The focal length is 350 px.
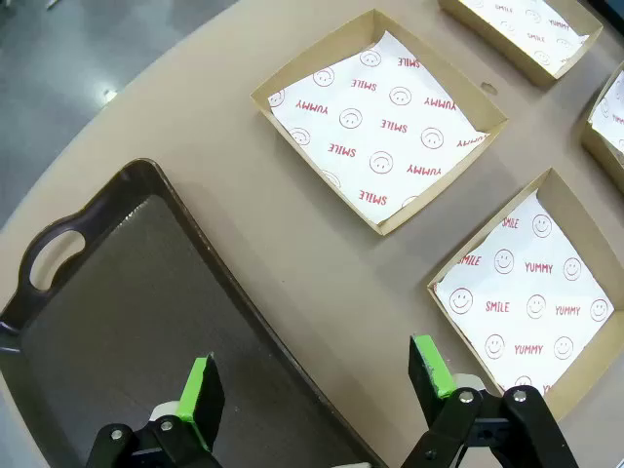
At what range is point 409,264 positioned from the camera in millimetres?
241

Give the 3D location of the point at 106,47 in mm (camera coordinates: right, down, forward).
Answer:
(-786, -737, 1053)

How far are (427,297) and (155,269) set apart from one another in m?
0.206

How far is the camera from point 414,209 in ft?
0.795

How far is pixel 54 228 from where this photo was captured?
10.06 inches

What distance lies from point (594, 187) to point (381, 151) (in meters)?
0.192

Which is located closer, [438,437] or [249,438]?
[438,437]

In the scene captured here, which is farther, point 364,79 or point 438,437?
point 364,79

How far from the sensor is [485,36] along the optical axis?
0.835 ft

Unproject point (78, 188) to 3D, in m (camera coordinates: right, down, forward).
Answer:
(-0.223, -0.048, 0.285)

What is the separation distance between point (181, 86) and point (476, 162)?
0.261 meters

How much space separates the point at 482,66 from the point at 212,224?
0.869ft

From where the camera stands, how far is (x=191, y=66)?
29.1 centimetres

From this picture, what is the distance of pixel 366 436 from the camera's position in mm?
224

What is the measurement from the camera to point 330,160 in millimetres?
259

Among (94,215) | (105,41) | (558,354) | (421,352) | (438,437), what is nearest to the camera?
(438,437)

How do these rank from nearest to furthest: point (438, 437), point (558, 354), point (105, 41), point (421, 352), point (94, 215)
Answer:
1. point (438, 437)
2. point (421, 352)
3. point (558, 354)
4. point (94, 215)
5. point (105, 41)

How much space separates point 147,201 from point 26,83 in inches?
62.51

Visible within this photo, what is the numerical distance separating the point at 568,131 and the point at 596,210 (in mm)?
73

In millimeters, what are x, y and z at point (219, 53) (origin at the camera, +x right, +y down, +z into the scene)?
(-85, -173, 289)

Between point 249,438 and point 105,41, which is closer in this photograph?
point 249,438

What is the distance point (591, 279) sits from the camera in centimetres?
22.0

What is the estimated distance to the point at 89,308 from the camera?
263mm
